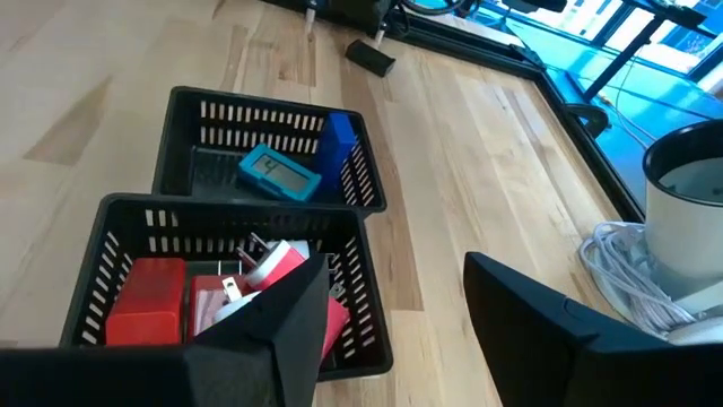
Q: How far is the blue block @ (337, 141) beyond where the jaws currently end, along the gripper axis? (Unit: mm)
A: 190 mm.
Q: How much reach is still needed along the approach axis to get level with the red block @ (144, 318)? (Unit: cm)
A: 3.7 cm.
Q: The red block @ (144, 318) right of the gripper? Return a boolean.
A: False
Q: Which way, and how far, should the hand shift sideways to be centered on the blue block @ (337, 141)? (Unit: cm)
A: Left by 3.6 cm.
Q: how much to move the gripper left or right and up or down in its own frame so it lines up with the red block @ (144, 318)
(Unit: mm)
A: Left by 111 mm; down by 49 mm.
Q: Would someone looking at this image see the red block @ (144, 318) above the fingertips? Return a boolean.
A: False.
